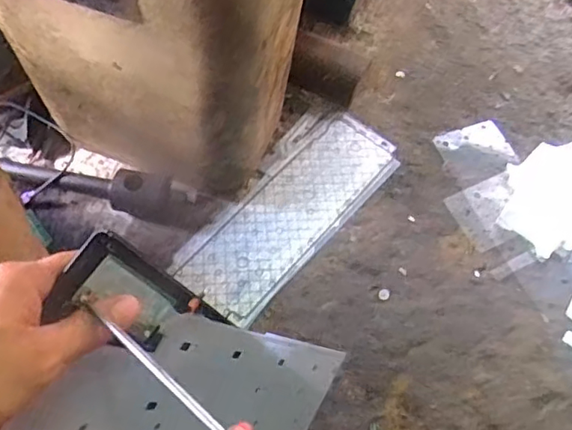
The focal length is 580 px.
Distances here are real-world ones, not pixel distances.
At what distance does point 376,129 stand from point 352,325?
0.311 meters

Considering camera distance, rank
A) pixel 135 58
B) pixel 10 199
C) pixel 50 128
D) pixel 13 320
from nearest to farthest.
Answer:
pixel 13 320, pixel 10 199, pixel 135 58, pixel 50 128

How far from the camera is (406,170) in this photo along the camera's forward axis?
0.869 metres

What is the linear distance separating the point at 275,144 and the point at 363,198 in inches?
6.12

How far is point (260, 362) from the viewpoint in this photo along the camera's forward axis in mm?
509

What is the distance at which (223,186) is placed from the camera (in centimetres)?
78.8

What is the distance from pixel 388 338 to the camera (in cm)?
74.2

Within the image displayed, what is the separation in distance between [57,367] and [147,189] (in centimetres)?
50.7

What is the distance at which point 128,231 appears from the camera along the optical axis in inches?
31.73

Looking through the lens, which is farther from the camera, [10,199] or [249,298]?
[249,298]

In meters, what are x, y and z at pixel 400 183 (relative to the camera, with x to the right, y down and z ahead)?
(0.168, -0.046, 0.862)

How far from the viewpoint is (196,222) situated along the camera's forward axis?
2.670 ft

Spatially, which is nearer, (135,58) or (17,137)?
(135,58)

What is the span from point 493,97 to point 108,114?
0.589 m

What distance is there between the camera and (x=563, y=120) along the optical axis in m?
0.909

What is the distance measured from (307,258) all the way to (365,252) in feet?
0.269

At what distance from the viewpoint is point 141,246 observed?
0.796 meters

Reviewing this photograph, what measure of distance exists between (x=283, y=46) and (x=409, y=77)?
33.4cm

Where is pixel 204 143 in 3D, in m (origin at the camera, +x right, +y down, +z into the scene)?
(-0.095, -0.083, 0.683)

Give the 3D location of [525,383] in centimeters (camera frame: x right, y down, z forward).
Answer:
(29.9, 21.1, 73.1)

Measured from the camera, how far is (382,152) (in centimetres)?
87.2

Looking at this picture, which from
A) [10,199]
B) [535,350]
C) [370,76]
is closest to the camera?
[10,199]

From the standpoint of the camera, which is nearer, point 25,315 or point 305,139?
point 25,315
